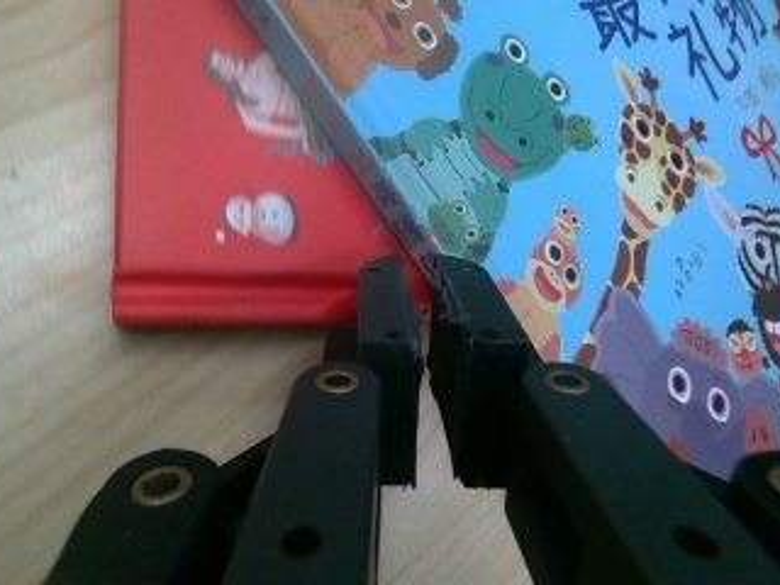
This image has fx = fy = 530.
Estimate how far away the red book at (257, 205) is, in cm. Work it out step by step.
Physical span ~ 5.9 cm
Edge pixels: (257, 37), (257, 325)
Span in pixels = 325 - 37 = 288 px
Depth = focal length * physical span / span in pixels = 530 * 5.9 / 288 = 10.9 cm
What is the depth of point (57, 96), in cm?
10.0
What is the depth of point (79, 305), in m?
0.095
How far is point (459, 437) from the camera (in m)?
0.080
